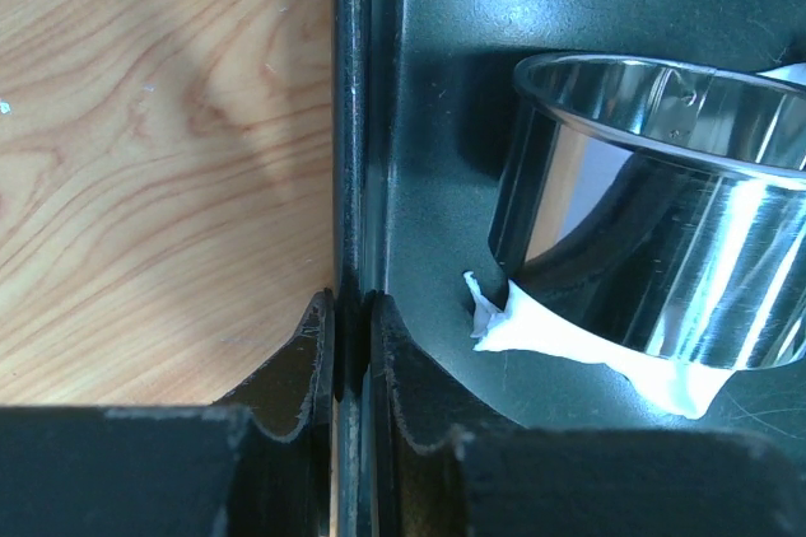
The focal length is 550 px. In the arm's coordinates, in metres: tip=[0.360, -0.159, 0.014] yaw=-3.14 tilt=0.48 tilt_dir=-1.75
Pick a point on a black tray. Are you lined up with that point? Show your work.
Black tray: pixel (722, 0)
Spot straight below the gripper: (354, 301)
Error right in the picture ≈ 0.083 m
Error up in the picture ≈ 0.078 m
Picture right, in the arm's axes = (cos(yaw), sin(yaw)) = (cos(-3.14), sin(-3.14)) = (-1.000, -0.002)
Picture up, in the arm's axes = (-sin(yaw), cos(yaw)) = (0.002, -1.000)
Move = error right * picture right + error up * picture up = 0.083 * (-1.000, -0.002) + 0.078 * (0.002, -1.000) = (-0.083, -0.078) m
Target = tip + move = (0.360, -0.159) + (-0.083, -0.078) = (0.277, -0.237) m
Length of the move = sqrt((-0.083)^2 + (-0.078)^2) = 0.114 m
Lined up (within 0.02 m)? 0.114 >= 0.02, so no
